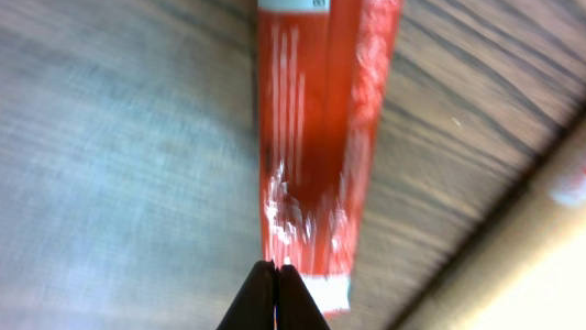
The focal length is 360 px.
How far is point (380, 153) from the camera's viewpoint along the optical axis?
103 mm

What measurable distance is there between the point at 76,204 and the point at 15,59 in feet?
0.142

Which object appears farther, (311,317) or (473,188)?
(473,188)

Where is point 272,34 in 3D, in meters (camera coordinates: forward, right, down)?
(0.078, -0.005, -0.029)

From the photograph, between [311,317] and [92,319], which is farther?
[92,319]

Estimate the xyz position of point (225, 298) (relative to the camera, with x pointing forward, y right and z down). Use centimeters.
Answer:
(13.4, -2.5, 5.0)

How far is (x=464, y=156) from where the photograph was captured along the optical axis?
108 mm

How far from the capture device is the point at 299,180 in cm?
9.9

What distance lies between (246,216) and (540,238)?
8.5cm

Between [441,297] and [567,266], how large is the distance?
4.2 centimetres

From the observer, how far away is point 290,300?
0.071 meters

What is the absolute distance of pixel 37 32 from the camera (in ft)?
0.242

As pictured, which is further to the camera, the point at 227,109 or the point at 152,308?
the point at 152,308

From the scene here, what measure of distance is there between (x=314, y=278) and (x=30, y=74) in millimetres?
97

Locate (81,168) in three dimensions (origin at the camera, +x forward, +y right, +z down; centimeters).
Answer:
(9.5, -5.8, 0.1)

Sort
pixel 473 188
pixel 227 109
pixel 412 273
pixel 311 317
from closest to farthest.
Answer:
pixel 311 317
pixel 227 109
pixel 473 188
pixel 412 273

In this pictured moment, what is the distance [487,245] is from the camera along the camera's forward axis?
11.8 cm

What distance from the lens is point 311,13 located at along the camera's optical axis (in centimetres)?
7.5

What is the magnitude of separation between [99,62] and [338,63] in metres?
0.055

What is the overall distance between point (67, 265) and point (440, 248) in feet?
0.420

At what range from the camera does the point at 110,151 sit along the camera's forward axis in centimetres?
9.3

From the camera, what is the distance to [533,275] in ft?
0.346

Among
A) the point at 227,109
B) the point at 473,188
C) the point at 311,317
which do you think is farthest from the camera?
the point at 473,188
